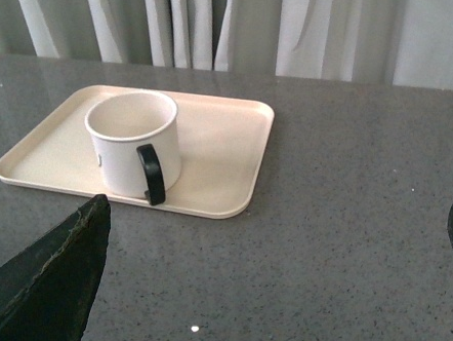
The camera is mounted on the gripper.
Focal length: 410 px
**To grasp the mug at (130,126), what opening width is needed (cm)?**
8.4 centimetres.

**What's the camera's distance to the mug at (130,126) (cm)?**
47.8 centimetres.

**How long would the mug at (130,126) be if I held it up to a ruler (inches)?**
4.7 inches.

